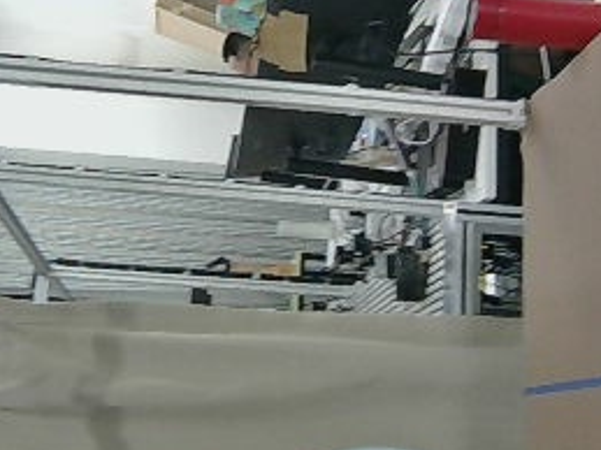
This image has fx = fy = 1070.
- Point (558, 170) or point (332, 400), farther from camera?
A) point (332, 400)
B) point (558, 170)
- A
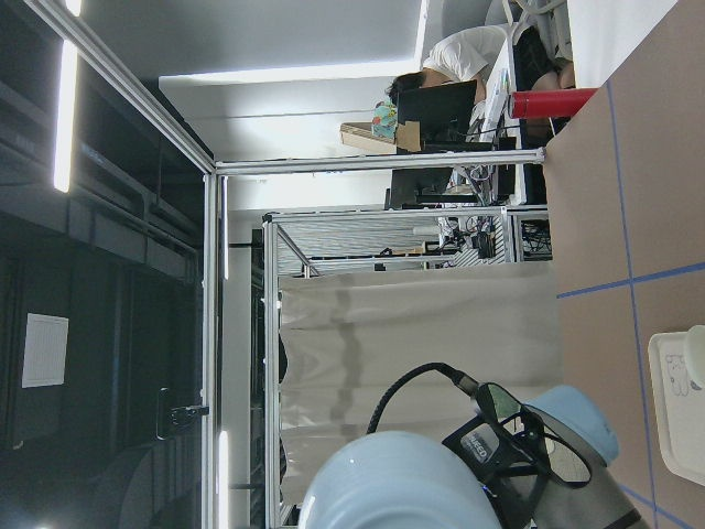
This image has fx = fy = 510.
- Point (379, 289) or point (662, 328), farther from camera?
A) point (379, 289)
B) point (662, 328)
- A
